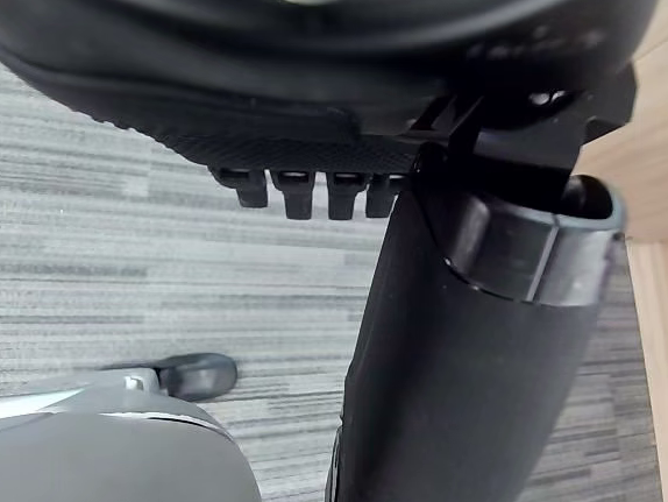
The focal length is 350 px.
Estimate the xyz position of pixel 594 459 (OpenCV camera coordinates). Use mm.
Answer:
(563, 452, 710)

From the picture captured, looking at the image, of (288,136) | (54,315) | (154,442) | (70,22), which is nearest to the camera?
(70,22)

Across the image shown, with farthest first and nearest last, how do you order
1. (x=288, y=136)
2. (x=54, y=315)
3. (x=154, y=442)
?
(x=54, y=315) > (x=154, y=442) > (x=288, y=136)

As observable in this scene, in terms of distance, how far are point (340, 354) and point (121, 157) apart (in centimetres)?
49.1

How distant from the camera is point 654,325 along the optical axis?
31.14 inches

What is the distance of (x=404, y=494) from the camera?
5.9 cm

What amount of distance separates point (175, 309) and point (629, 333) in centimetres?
100.6

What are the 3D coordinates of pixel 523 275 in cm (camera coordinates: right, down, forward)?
(2.4, 0.3, 4.3)

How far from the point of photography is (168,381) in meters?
0.527

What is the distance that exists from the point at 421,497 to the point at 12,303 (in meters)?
0.656

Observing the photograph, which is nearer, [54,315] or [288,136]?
[288,136]

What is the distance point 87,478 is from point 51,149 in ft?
2.096

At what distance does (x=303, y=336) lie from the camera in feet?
1.991

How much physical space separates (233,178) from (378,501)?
95mm

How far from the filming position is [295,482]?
0.557 metres

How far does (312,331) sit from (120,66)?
0.591 meters

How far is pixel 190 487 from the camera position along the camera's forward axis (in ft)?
0.351

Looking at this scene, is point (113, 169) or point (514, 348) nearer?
point (514, 348)

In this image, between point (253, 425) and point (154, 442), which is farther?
point (253, 425)

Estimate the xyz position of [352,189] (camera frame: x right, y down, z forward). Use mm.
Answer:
(6, -21, 118)

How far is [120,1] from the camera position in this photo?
38 millimetres

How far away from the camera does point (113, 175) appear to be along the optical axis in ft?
1.914

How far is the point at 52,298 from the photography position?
527 mm
